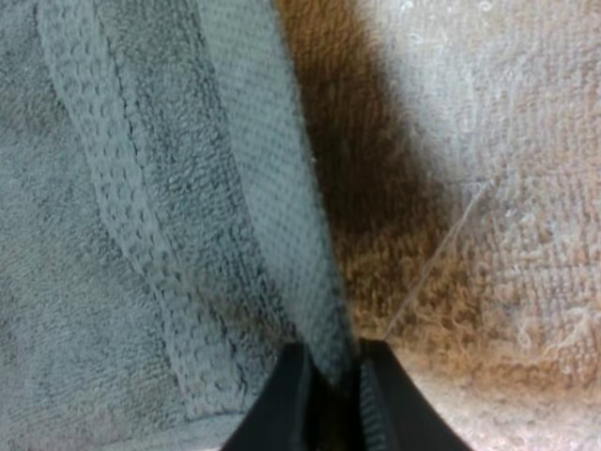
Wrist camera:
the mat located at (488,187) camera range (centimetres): 15.7
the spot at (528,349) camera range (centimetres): 16.1
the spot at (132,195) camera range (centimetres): 15.8
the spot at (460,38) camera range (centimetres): 15.2
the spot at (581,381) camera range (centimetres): 15.8
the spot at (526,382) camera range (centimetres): 16.3
